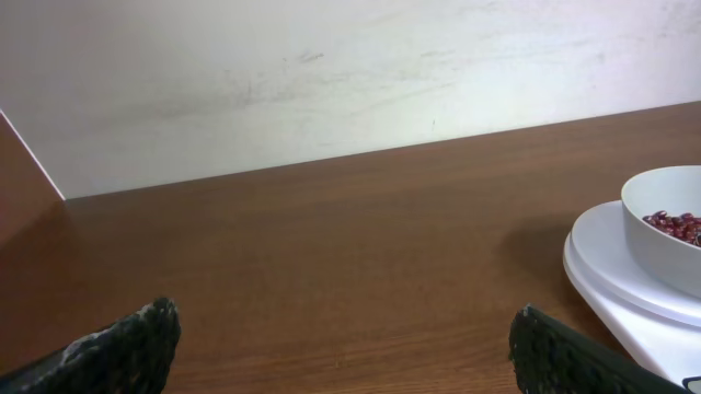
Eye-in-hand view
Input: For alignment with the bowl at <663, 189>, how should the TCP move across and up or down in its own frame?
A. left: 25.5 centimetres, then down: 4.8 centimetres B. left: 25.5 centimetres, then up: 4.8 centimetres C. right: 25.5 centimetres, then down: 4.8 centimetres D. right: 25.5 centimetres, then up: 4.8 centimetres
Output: C. right: 25.5 centimetres, then down: 4.8 centimetres
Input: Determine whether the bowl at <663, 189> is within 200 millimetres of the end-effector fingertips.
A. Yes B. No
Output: B. No
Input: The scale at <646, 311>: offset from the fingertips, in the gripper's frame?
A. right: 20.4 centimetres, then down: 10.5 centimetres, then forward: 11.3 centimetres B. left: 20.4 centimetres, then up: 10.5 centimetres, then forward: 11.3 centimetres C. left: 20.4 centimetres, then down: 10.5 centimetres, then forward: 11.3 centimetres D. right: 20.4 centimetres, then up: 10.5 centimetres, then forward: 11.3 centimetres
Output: A. right: 20.4 centimetres, then down: 10.5 centimetres, then forward: 11.3 centimetres
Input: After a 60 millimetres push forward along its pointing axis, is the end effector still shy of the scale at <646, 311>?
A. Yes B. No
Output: A. Yes
